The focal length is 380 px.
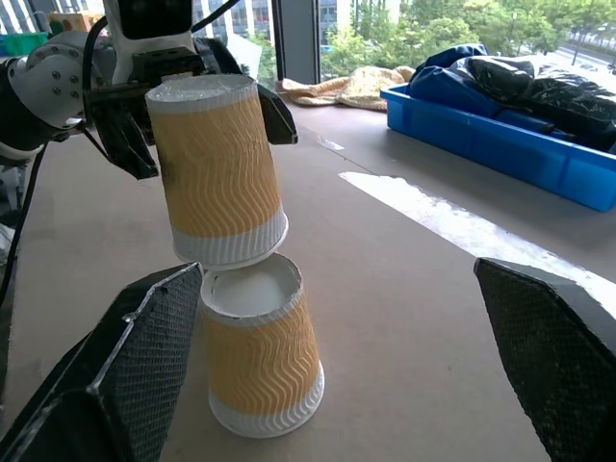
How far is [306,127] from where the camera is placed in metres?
0.639

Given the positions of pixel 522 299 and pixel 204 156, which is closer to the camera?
pixel 522 299

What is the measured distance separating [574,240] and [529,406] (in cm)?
32.5

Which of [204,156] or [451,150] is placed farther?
[451,150]

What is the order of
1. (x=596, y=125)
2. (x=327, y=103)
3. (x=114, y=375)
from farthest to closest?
(x=327, y=103) → (x=596, y=125) → (x=114, y=375)

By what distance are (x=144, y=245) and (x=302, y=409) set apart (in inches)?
9.15

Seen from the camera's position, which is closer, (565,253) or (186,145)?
(186,145)

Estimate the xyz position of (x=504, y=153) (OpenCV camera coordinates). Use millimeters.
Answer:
(240, -93, 447)

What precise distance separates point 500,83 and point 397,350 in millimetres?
399

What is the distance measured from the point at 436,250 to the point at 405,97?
0.298 metres

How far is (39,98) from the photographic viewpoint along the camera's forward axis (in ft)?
0.969

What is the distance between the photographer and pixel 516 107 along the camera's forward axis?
469 mm

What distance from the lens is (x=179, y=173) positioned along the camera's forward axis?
17.4cm

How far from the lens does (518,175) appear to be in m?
0.442

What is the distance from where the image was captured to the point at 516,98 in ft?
1.529

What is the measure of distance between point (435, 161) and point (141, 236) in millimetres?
373

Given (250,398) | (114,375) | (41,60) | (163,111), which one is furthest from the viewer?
(41,60)

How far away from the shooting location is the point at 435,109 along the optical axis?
50.9 centimetres

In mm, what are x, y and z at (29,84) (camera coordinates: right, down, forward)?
(-211, -114, 290)

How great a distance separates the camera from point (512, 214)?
1.247ft

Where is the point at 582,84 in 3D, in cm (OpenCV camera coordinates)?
(32.0, -16.8, 42.7)

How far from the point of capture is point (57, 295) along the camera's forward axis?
1.005 ft

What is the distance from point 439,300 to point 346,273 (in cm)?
7.5
